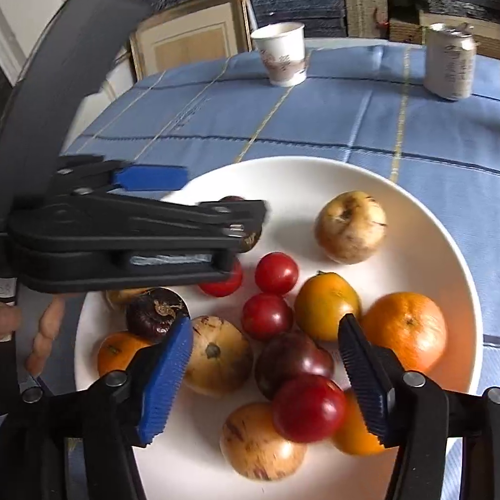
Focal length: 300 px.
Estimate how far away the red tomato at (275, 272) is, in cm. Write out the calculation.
Real size ≈ 2.6 cm
Edges: (256, 269), (298, 276)
Apparent size = √((298 − 256)² + (276 − 269)²) = 43 px
Distance = focal length × real size / apparent size = 300 × 2.6 / 43 = 18.1 cm
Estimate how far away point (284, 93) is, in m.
0.378
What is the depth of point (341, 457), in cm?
12.9
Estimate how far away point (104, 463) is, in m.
0.043
